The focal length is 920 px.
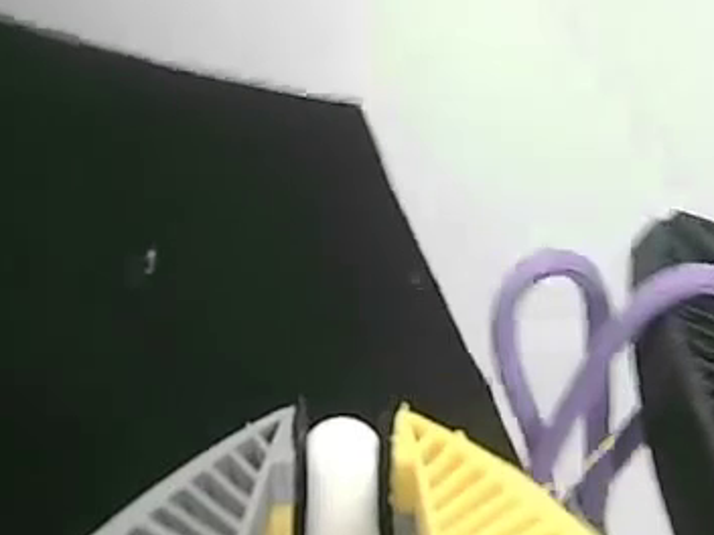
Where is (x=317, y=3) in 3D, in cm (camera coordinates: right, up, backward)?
(-3.8, 25.3, -86.6)

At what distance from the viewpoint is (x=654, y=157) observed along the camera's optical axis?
0.668 metres

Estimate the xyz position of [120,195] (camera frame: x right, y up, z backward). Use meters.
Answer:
(-0.148, 0.045, -0.580)

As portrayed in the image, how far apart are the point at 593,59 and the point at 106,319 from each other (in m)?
0.409

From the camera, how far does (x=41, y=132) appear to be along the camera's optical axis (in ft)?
1.827

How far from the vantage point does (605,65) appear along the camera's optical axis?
689mm

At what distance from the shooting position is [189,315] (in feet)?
1.890

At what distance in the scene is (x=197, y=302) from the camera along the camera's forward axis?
58.5 centimetres

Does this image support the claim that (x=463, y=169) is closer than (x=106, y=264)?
No

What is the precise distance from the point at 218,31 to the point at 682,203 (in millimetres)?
518

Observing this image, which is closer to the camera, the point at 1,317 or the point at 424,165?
the point at 1,317

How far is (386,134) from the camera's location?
812 mm

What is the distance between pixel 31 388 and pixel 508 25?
46.7 cm

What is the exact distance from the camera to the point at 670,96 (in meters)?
0.660

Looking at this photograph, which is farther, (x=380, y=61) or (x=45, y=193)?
(x=380, y=61)

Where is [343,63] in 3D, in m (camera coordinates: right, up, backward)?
(-0.013, 0.190, -0.848)

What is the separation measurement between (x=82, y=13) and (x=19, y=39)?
0.543 metres

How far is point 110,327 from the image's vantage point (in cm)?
53.2

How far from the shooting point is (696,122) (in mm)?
649

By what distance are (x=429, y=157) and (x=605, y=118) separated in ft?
0.533

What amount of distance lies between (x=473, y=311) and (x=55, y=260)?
1.156ft
